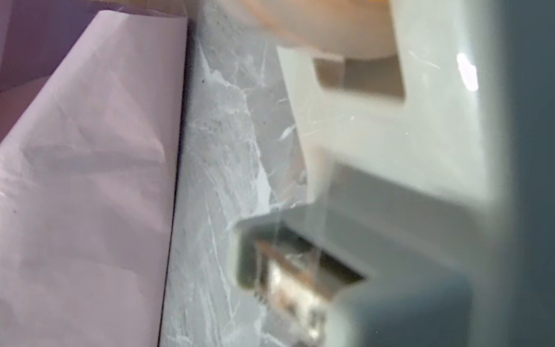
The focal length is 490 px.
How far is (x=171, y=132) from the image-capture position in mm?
240

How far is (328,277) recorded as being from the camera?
7.1cm

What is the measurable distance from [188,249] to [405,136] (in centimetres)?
18.2

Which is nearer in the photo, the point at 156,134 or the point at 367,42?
the point at 367,42

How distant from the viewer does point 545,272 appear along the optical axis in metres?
0.07

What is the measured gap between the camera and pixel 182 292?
24.4 cm

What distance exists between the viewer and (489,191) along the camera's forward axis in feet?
0.20

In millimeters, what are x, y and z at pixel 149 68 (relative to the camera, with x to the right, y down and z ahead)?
(-54, -44, 220)

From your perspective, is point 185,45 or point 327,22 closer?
point 327,22

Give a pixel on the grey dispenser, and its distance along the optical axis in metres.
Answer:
(503, 45), 0.052 metres

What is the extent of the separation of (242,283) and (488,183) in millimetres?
45

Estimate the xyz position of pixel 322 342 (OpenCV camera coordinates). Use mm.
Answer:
(6, 20, 66)

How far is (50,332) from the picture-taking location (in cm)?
24.1

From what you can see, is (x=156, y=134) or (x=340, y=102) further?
(x=156, y=134)

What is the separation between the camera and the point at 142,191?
24.0cm

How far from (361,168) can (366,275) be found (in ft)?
0.06

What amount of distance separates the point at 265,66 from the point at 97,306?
0.455 ft

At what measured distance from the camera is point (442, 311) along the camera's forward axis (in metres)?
0.07
